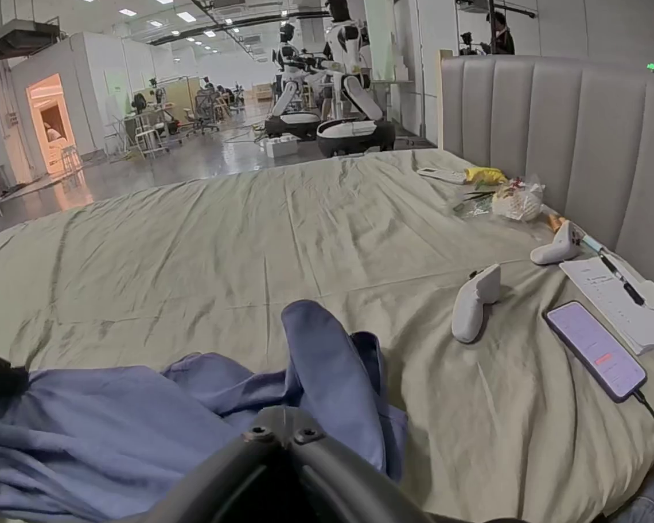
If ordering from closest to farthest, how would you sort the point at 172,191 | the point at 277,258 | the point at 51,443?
the point at 51,443, the point at 277,258, the point at 172,191

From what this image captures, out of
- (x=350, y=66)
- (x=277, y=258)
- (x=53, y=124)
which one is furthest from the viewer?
(x=53, y=124)

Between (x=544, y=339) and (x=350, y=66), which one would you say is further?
(x=350, y=66)

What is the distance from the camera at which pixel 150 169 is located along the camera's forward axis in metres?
3.986

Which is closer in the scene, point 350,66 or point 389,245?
point 389,245

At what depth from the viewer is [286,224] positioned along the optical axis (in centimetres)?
67.6

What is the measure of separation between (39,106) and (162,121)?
3.358 meters

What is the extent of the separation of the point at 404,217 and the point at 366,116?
2674 millimetres

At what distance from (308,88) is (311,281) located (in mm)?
4096

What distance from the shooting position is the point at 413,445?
0.260 m

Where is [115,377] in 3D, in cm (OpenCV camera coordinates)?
(-24.7, 13.7, 31.3)

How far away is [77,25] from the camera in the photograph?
4612 millimetres

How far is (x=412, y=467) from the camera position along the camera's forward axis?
0.241m

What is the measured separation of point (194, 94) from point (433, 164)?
668.4 cm

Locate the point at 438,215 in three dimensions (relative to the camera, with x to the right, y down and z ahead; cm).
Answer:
(23.4, -9.6, 65.8)

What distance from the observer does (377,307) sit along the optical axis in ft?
1.420

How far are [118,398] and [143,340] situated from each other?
0.109 meters

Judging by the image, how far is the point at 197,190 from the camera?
969 mm

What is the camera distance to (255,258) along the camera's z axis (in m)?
0.562

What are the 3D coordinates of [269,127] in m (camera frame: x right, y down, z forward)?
(-0.694, -1.697, 3.849)

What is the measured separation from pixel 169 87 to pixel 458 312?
745.1 cm

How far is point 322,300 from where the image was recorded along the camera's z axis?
17.83 inches

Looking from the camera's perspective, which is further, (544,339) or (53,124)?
(53,124)
